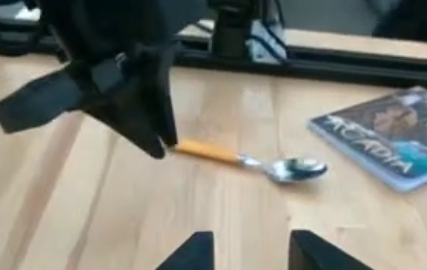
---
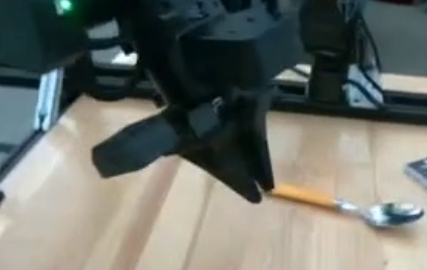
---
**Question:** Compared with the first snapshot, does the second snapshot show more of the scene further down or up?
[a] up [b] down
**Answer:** [a] up

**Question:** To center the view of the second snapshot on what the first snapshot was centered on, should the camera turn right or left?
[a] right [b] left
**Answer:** [a] right

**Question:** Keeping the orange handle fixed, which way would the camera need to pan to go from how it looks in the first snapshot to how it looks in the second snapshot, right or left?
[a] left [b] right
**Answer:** [a] left

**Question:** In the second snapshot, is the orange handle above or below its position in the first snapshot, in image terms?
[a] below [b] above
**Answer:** [a] below

